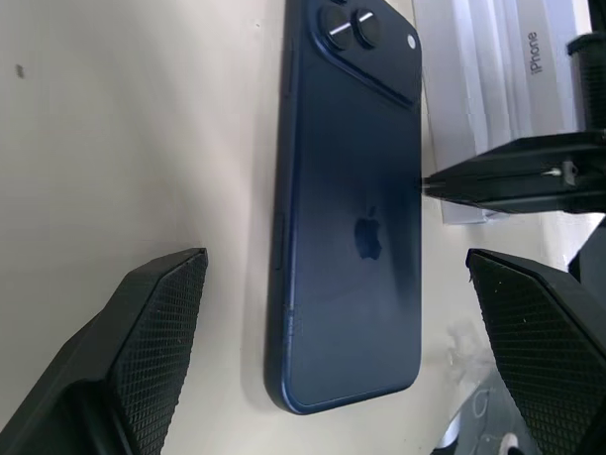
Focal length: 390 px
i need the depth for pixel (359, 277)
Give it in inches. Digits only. 5.4
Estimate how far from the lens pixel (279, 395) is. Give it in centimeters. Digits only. 11.2
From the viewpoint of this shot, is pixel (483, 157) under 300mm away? yes
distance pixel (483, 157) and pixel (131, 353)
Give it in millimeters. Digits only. 148
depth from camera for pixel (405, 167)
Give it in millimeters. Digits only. 161
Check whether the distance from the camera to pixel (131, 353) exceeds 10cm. no
